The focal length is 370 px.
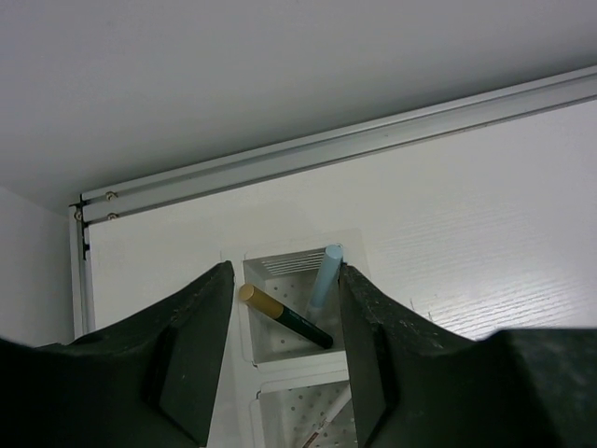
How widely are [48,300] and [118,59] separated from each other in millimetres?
329

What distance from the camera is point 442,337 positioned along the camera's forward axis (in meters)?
0.073

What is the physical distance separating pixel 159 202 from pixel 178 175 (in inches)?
1.58

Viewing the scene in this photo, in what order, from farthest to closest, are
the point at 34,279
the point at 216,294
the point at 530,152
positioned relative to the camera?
1. the point at 34,279
2. the point at 530,152
3. the point at 216,294

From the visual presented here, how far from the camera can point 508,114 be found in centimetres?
44.7

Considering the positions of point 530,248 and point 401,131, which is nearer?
point 530,248

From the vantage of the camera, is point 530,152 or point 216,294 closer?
point 216,294

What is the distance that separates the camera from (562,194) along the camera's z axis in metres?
0.400

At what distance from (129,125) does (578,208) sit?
49.5 centimetres

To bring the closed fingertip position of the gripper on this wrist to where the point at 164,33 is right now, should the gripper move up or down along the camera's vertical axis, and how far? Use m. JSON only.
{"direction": "up", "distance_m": 0.177}

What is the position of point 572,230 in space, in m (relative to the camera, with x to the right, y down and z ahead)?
(0.290, 0.006, 0.388)

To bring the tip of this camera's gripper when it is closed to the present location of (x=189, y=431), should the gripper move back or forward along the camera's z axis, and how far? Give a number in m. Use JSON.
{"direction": "back", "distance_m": 0.058}

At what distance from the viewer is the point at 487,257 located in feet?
1.266

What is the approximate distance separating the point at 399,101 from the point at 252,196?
22.1cm

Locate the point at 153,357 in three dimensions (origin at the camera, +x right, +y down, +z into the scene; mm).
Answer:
(-28, 25, 69)

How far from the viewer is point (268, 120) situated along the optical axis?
43.4 centimetres

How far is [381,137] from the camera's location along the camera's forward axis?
0.451m

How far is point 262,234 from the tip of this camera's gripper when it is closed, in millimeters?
264

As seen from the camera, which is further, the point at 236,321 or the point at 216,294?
the point at 236,321

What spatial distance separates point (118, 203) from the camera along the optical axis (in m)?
0.449

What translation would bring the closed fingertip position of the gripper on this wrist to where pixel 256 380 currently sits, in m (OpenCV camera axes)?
(-0.023, 0.086, 0.095)

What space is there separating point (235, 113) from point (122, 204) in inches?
7.15

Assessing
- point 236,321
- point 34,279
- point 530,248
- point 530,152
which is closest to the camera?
point 236,321

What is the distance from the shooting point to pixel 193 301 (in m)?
0.100

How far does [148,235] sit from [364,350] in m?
0.384

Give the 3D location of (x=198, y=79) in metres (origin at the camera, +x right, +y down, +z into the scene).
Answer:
(-0.101, -0.141, 0.354)

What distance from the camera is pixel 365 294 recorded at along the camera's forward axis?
0.106 meters
